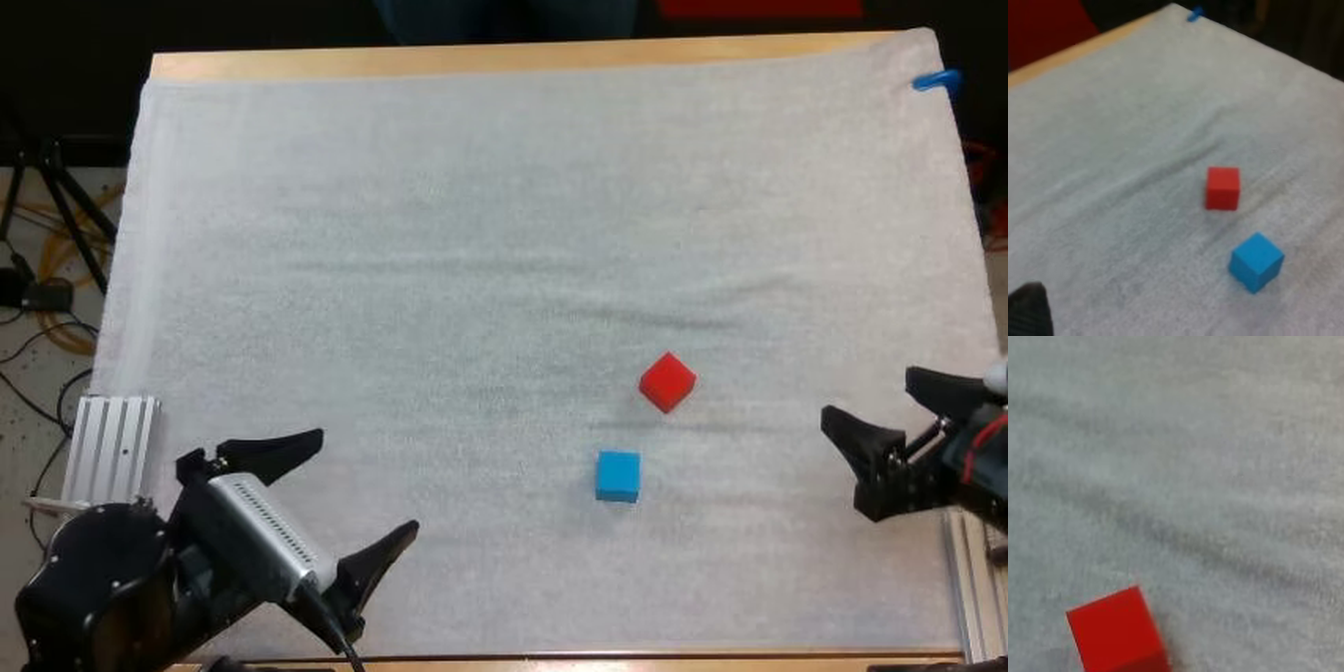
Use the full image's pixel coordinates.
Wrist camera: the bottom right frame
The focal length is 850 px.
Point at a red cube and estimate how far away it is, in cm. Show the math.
Location: (1120, 646)
Opposite edges: (1080, 662), (1158, 631)
Size in pixels = √((1158 - 1080)² + (662 - 631)²) = 84 px
Physical size ≈ 3.9 cm
Depth = focal length · physical size / size in pixels = 850 · 3.9 / 84 = 39.5 cm
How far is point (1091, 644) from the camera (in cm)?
40.5
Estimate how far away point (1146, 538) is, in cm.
47.3
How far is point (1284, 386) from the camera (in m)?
0.505
